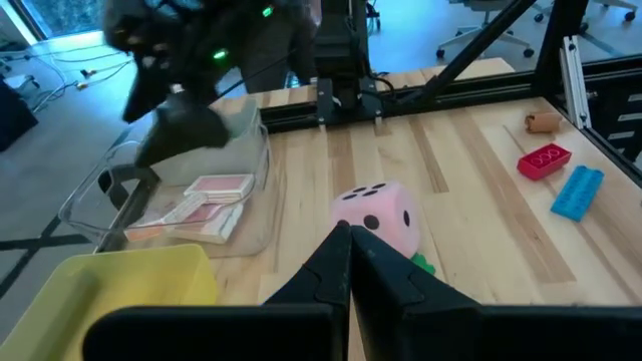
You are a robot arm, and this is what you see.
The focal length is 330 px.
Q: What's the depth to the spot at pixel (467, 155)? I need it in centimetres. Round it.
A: 51 cm
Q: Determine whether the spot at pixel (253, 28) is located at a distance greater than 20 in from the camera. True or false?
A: False
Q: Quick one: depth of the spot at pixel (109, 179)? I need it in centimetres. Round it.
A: 49 cm
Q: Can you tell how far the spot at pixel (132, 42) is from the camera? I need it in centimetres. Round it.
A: 26 cm
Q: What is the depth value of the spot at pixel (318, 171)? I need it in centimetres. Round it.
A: 54 cm
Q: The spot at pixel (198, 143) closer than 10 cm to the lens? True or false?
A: False
